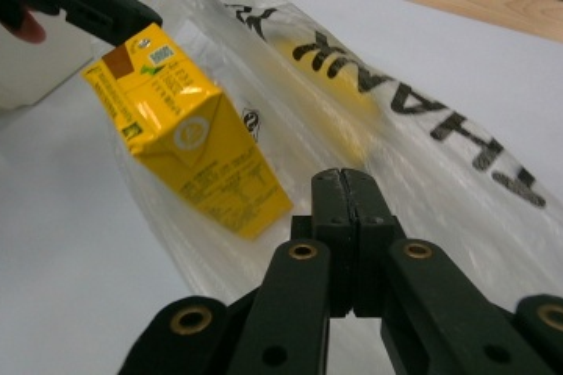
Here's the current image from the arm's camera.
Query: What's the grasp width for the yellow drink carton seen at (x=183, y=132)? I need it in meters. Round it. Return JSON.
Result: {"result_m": 0.04}
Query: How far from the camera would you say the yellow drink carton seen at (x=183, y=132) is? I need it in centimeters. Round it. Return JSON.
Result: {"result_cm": 13}
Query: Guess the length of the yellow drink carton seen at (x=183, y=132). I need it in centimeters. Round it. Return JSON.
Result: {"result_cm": 12}
